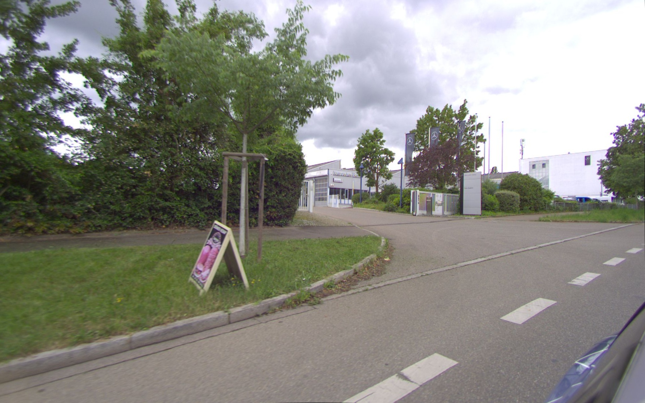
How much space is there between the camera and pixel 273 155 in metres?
11.5

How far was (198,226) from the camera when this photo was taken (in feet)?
34.9

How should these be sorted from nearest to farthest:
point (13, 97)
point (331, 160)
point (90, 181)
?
1. point (13, 97)
2. point (90, 181)
3. point (331, 160)

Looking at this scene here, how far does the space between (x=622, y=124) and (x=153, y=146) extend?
162 feet

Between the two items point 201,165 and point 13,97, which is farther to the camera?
point 201,165

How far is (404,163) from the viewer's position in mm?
29063

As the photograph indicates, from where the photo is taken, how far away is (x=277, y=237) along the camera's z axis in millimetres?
9816

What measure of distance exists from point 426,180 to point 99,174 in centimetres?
2494

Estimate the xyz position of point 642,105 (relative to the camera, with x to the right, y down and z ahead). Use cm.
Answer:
(3709, -1015, 3819)

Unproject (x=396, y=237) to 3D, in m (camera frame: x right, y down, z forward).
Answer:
(2.78, 1.37, 11.85)

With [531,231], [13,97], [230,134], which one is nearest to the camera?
[13,97]

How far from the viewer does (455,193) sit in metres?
27.3

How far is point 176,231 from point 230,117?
494 centimetres

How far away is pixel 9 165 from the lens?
331 inches

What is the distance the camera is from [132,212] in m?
9.42

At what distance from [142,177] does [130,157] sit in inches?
25.8

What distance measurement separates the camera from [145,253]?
5.92m

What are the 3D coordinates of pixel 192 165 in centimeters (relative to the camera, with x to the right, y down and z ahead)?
(-390, -97, 1037)

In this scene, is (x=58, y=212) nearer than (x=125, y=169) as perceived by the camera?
Yes

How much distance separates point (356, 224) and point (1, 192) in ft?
41.8

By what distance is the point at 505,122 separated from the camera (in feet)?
113

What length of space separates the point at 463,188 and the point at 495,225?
8259 mm

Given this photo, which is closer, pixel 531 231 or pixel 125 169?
pixel 125 169
